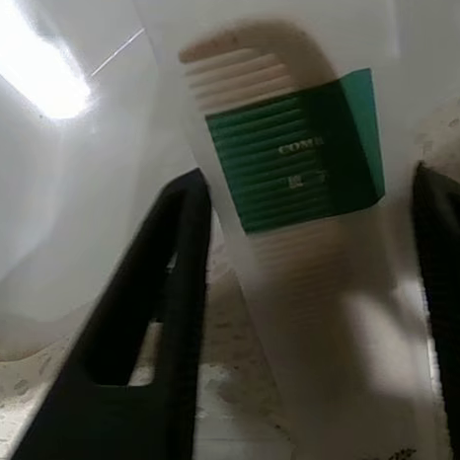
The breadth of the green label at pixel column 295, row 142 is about 30 millimetres.
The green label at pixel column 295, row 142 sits 117 millimetres from the camera.
